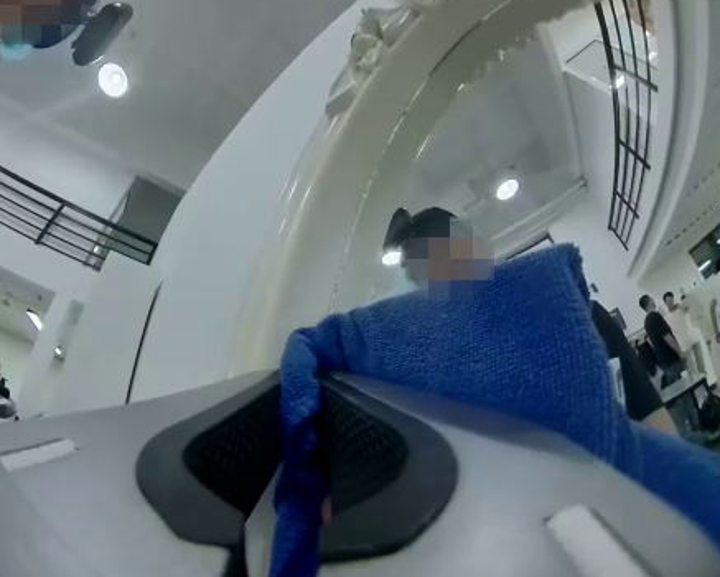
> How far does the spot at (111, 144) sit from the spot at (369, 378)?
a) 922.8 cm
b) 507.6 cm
b
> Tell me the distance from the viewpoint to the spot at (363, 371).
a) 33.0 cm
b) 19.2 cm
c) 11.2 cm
c
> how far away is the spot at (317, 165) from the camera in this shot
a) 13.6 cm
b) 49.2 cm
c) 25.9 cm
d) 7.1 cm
a
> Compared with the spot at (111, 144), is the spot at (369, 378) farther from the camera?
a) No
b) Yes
a
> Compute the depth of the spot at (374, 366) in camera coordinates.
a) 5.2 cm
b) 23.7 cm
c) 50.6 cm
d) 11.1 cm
d
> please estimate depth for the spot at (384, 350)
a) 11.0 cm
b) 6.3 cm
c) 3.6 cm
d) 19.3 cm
a
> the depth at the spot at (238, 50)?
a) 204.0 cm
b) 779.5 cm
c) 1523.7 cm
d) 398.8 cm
a
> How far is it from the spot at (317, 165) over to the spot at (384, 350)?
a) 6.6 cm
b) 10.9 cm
b
